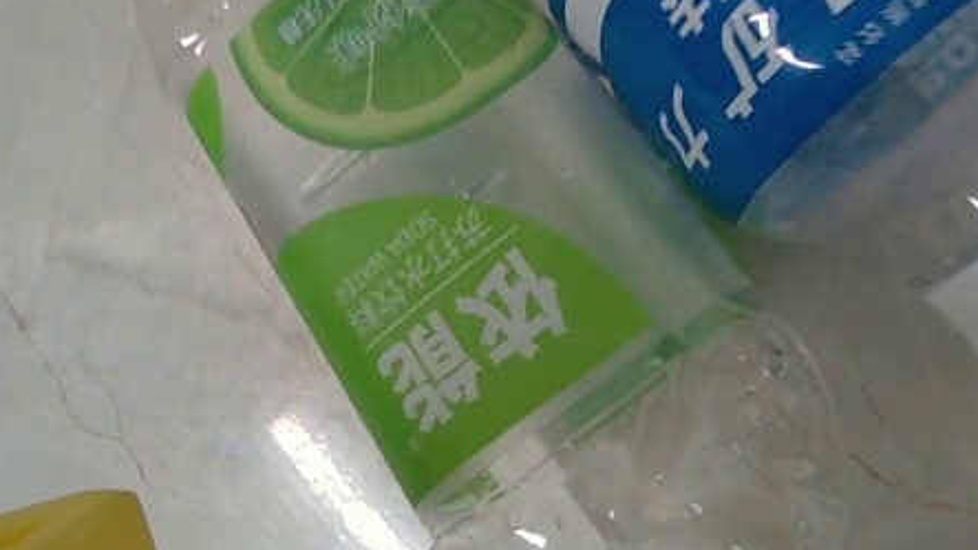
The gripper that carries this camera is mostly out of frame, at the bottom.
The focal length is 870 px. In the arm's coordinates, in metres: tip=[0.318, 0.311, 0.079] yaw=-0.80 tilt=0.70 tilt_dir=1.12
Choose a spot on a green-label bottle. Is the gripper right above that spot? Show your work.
Green-label bottle: at (451, 312)
Spot straight below the gripper: (591, 515)
Offset right in the picture ~ -0.017 m
Offset up in the picture ~ 0.025 m
Picture right, in the arm's axes = (cos(yaw), sin(yaw)) = (cos(-0.80), sin(-0.80)) = (0.697, -0.717)
Picture up, in the arm's axes = (-sin(yaw), cos(yaw)) = (0.717, 0.697)
Move = offset right * picture right + offset up * picture up = -0.017 * (0.697, -0.717) + 0.025 * (0.717, 0.697) = (0.006, 0.030) m
Target = tip + move = (0.318, 0.311) + (0.006, 0.030) = (0.324, 0.341) m
Distance to move = sqrt(0.006**2 + 0.030**2) = 0.031 m
Lined up (within 0.02 m)? 0.031 >= 0.02, so no
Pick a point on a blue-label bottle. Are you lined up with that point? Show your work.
Blue-label bottle: at (828, 27)
Spot straight below the gripper: (591, 515)
Offset right in the picture ~ 0.030 m
Offset up in the picture ~ 0.054 m
Picture right, in the arm's axes = (cos(yaw), sin(yaw)) = (cos(-0.80), sin(-0.80)) = (0.697, -0.717)
Picture up, in the arm's axes = (-sin(yaw), cos(yaw)) = (0.717, 0.697)
Move = offset right * picture right + offset up * picture up = 0.030 * (0.697, -0.717) + 0.054 * (0.717, 0.697) = (0.060, 0.016) m
Target = tip + move = (0.318, 0.311) + (0.060, 0.016) = (0.378, 0.327) m
Distance to move = sqrt(0.060**2 + 0.016**2) = 0.062 m
Lined up (within 0.02 m)? 0.062 >= 0.02, so no
